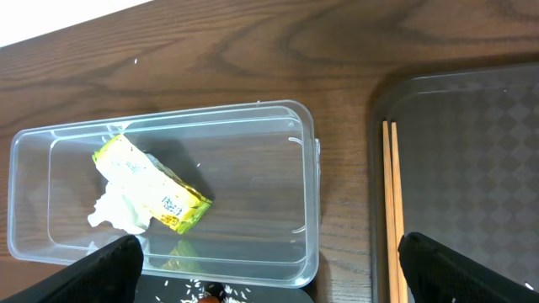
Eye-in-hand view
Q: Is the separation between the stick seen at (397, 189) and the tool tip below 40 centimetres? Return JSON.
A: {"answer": true}
